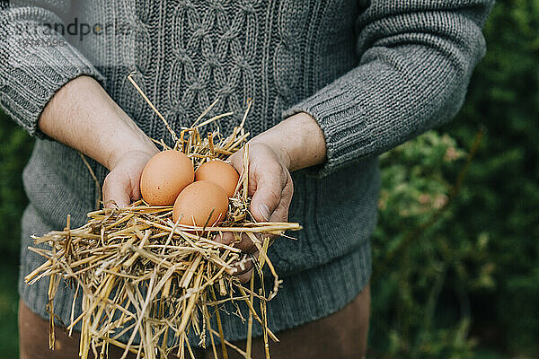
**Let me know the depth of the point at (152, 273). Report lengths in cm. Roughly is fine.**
76 centimeters

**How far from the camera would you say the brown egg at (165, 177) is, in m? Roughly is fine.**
0.83 meters

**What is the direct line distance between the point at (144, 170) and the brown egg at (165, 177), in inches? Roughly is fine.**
1 inch

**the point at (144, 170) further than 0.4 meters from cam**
yes

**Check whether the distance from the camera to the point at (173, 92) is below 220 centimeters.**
yes

